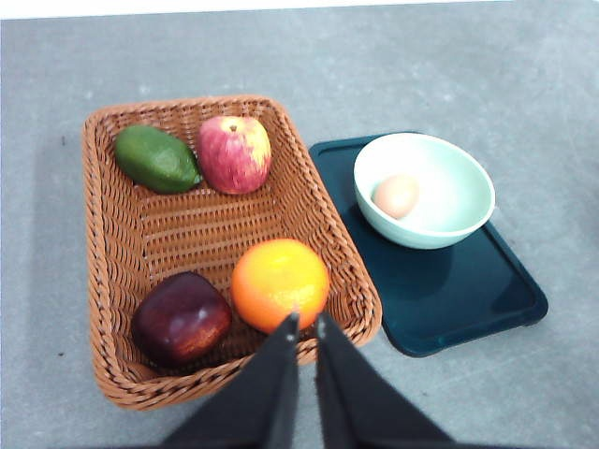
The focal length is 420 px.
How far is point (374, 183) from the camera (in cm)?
44.9
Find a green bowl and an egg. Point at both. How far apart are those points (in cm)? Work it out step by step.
Green bowl: at (427, 193), depth ≈ 46.7 cm
Egg: at (396, 196), depth ≈ 44.6 cm
Gap across the image ≈ 3.8 cm
Depth gap = 46.7 - 44.6 = 2.1 cm
Total distance = √(gap across the image² + depth gap²) = √(3.8² + 2.1²) = 4.3 cm
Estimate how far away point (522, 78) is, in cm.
67.8
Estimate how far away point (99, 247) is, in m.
0.314
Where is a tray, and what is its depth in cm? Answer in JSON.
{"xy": [449, 285], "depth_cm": 41.0}
